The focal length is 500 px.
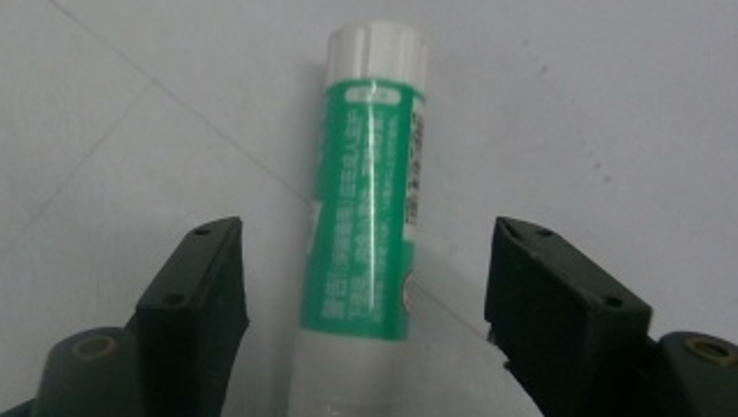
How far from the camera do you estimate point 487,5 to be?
0.480 feet

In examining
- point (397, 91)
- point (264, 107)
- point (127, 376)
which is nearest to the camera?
point (127, 376)

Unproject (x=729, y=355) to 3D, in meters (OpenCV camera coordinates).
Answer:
(0.046, 0.019, 0.068)

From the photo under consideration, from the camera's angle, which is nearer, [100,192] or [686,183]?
[100,192]

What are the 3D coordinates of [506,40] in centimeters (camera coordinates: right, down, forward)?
(3.8, -4.7, 14.6)

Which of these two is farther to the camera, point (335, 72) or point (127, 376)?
point (335, 72)

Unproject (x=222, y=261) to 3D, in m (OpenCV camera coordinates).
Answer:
(-0.025, 0.009, 0.082)

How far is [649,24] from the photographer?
0.502 ft

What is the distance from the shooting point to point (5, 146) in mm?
123

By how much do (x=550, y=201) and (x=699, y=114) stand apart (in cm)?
5.2

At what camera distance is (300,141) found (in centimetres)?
13.4

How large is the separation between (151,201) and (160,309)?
69 millimetres

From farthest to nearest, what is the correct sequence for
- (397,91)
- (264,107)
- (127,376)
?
(264,107)
(397,91)
(127,376)

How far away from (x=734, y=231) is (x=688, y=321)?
0.095ft

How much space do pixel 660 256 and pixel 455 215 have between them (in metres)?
0.058

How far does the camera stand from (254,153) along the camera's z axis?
0.432 ft

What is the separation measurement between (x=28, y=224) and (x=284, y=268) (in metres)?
0.068

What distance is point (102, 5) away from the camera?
0.131 meters

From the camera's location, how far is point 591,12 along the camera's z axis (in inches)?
5.93

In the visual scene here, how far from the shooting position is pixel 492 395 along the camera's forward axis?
0.434ft

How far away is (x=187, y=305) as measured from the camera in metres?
0.066

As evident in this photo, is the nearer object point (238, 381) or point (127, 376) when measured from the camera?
point (127, 376)

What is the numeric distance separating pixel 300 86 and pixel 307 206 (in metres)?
0.033
